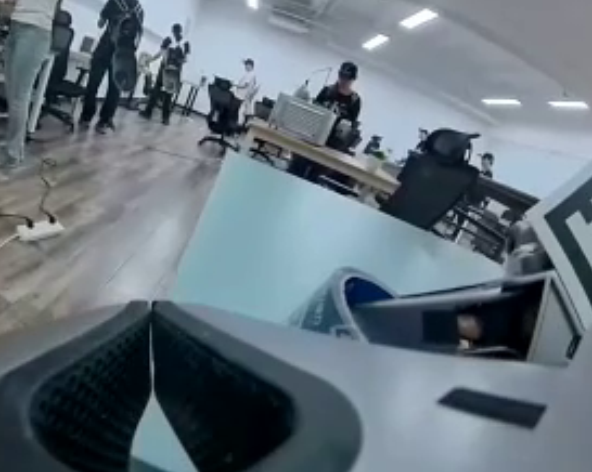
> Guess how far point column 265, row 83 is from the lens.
514.1 cm
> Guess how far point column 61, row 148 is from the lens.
198.5 cm
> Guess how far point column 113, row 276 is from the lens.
126.6 cm
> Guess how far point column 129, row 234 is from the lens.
158.1 cm
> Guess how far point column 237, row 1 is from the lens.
452.1 cm
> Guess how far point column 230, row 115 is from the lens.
398.4 cm
